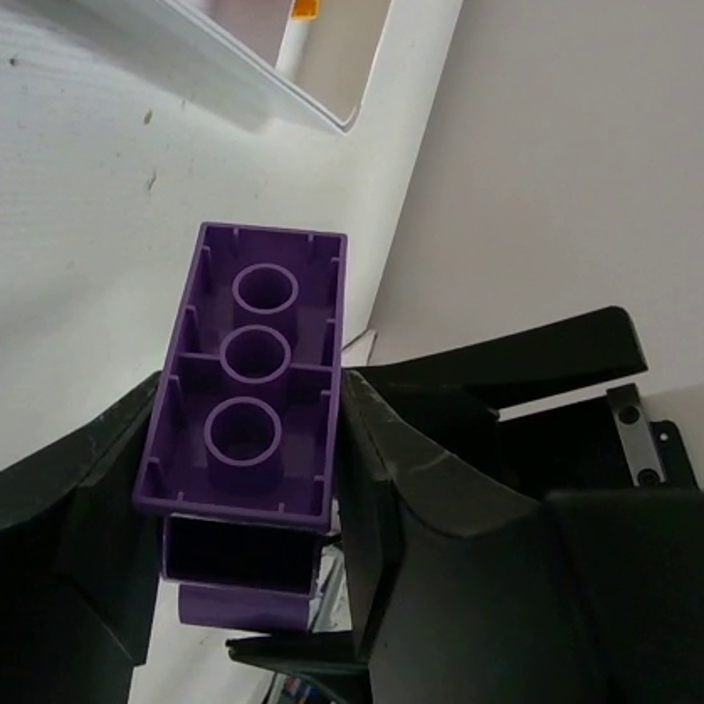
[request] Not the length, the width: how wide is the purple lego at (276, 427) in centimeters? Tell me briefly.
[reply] Roughly 3.1 cm.
